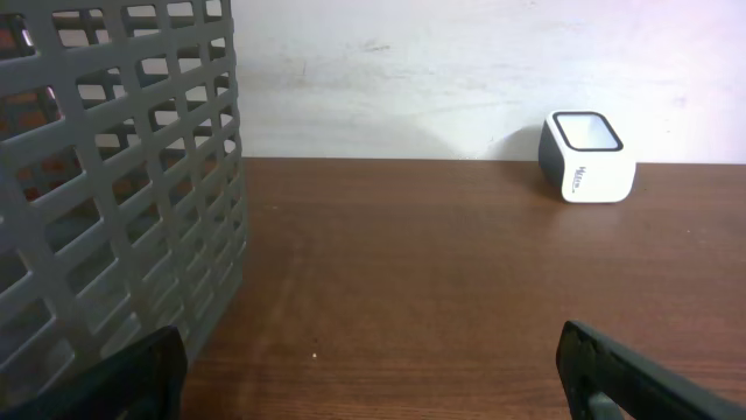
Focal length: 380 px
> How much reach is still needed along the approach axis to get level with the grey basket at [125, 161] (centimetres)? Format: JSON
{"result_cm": 8.6}
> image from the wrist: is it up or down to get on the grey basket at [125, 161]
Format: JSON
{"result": "up"}
